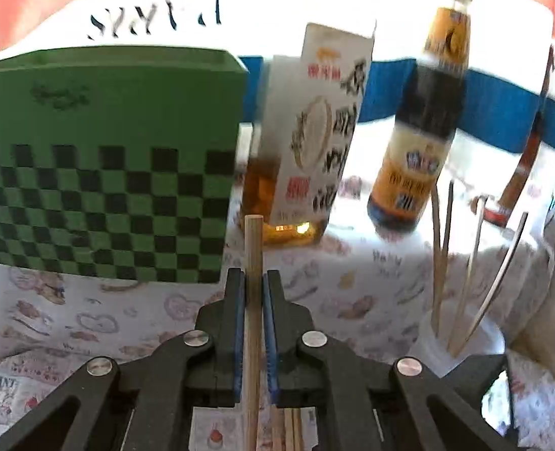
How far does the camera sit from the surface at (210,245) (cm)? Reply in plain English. 17.5 cm or so.
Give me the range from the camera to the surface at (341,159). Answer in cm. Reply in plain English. The camera is 21.3 cm from the surface at (341,159).
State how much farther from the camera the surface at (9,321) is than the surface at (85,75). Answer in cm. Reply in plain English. 9.3 cm, approximately.
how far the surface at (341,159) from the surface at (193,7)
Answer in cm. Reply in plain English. That's roughly 16.2 cm.
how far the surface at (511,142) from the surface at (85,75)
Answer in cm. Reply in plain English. It comes to 31.5 cm.
